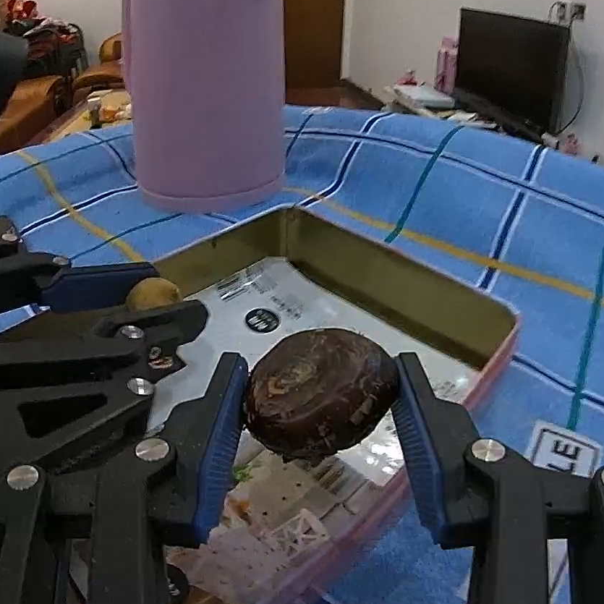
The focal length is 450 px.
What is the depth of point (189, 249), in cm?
22.0
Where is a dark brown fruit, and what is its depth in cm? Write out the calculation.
Position in the image: (320, 390)
Edge pixels: (264, 446), (370, 340)
Span in pixels = √((370 − 264)² + (446 − 340)²) = 150 px
True span ≈ 3.7 cm
Distance from the camera = focal length × true span ÷ span in pixels = 450 × 3.7 ÷ 150 = 11.1 cm
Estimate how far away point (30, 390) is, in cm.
9.0
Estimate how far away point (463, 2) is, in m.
2.131
